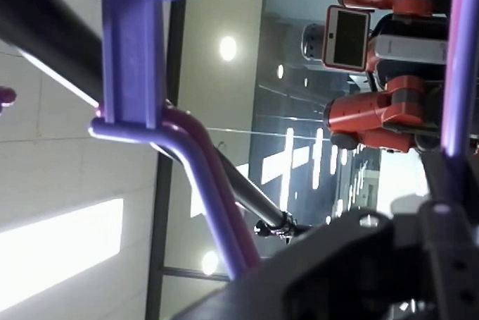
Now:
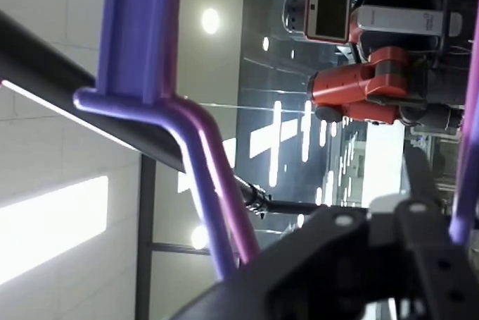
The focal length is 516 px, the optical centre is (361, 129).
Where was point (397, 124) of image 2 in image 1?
[412, 152]
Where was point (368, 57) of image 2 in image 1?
[384, 85]
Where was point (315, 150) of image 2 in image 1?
[325, 178]
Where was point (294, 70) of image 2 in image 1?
[306, 97]
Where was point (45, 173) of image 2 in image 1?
[63, 194]
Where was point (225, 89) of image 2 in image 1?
[240, 115]
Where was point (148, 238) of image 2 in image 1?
[160, 262]
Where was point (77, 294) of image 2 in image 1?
[88, 318]
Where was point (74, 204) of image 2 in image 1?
[89, 225]
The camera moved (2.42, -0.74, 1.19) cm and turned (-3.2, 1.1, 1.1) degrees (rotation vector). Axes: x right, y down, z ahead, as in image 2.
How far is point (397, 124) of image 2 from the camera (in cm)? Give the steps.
In image 1: (412, 152)
Lens distortion: small
With the camera's turn undone = (412, 152) rotated by (3.2, -1.1, -1.1) degrees = (402, 122)
Parallax in x = 402 - 397 = 5 px, too small to triangulate
Estimated depth ≈ 291.5 cm
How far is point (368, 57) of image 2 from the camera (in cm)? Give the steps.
In image 1: (384, 85)
Lens distortion: small
With the camera's turn undone = (384, 85) rotated by (3.2, -1.1, -1.1) degrees = (373, 55)
Parallax in x = 373 - 368 = 5 px, too small to triangulate
Estimated depth ≈ 227.7 cm
